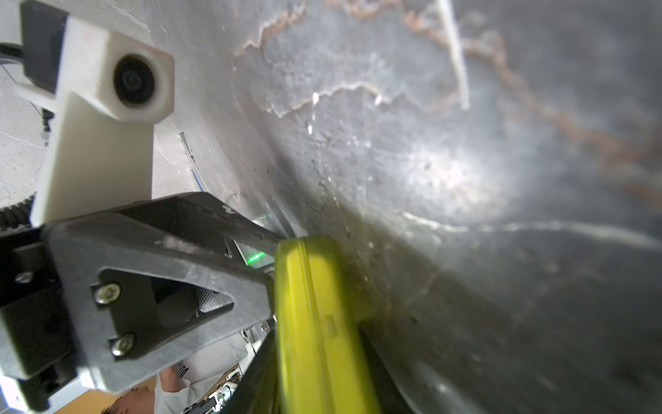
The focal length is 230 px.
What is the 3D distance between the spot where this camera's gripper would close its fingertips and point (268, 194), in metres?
0.076

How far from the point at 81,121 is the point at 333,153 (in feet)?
0.349

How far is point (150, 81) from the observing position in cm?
10.5

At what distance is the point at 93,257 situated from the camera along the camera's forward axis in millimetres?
87

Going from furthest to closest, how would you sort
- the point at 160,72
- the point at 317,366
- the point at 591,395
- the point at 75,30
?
the point at 160,72
the point at 75,30
the point at 317,366
the point at 591,395

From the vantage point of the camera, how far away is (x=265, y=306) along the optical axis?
3.70 inches

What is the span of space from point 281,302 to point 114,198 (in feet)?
0.337

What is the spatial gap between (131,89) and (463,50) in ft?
0.407

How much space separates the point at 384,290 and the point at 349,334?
0.016 metres

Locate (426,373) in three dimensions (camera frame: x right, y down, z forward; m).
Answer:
(0.032, 0.046, 0.069)

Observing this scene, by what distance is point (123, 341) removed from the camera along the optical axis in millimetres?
99

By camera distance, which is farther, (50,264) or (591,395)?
(50,264)

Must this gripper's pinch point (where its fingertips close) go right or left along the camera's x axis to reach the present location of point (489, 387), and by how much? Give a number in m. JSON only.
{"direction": "right", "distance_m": 0.037}

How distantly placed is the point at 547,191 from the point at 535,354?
28mm

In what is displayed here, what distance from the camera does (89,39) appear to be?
0.084m

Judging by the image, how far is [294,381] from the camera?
0.060 meters

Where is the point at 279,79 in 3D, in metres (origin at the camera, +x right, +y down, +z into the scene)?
(-0.013, -0.040, 0.078)

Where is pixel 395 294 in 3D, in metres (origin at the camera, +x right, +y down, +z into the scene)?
(0.022, 0.024, 0.068)

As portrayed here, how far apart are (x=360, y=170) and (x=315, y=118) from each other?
21 millimetres

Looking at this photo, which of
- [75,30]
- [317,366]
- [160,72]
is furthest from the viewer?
[160,72]

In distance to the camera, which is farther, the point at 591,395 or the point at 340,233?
the point at 340,233

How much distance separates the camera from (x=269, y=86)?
0.086 meters

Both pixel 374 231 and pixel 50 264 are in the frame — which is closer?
pixel 374 231

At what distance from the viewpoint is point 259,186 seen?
14.2 centimetres

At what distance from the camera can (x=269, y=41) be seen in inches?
2.93

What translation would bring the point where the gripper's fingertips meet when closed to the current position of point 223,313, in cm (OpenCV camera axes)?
(-4.1, -0.9, 0.3)

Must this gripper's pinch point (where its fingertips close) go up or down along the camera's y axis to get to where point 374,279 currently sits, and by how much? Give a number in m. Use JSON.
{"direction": "up", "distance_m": 0.029}
